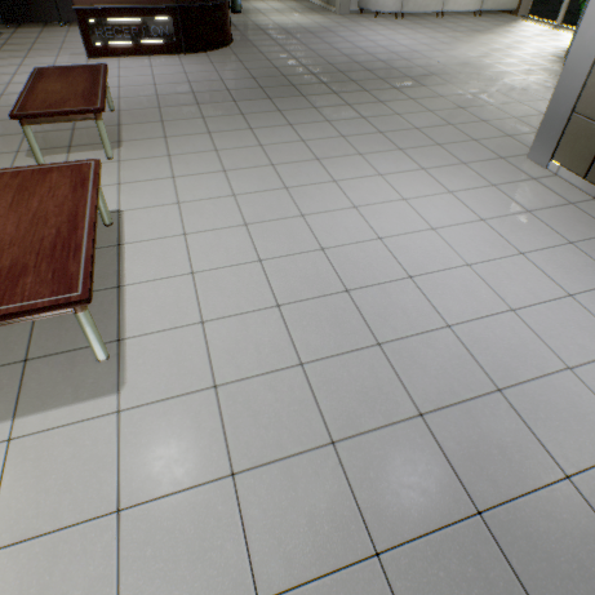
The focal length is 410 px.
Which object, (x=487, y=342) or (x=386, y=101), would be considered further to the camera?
(x=386, y=101)

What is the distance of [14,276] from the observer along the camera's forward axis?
2.15 meters

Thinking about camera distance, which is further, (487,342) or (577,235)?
(577,235)

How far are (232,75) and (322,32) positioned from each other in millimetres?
3736

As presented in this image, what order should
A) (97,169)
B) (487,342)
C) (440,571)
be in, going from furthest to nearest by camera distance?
(97,169)
(487,342)
(440,571)

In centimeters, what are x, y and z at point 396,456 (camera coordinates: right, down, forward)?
(49, 77, 205)

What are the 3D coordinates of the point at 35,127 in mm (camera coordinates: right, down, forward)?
(-3073, -2014, 4838)

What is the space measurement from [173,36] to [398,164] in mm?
5273

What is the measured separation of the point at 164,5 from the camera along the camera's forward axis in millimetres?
6655

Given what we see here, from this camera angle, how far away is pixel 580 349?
2.53m

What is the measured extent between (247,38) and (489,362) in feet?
28.1

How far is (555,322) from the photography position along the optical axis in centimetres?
269

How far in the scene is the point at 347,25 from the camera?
9.59 m

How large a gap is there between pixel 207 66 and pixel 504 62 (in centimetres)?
545

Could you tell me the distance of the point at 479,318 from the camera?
2712 mm

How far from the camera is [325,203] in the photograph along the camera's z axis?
3.72 metres

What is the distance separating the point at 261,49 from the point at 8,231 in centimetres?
693

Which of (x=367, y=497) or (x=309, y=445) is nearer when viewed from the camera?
(x=367, y=497)

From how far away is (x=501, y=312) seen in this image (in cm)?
275

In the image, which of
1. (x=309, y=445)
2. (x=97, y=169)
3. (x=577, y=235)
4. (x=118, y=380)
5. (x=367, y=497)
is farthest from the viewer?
(x=577, y=235)

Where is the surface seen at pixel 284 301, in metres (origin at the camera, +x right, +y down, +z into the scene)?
(-0.08, 0.02, 2.80)

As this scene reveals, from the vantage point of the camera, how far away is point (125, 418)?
218 centimetres

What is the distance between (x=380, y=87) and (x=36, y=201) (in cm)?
531
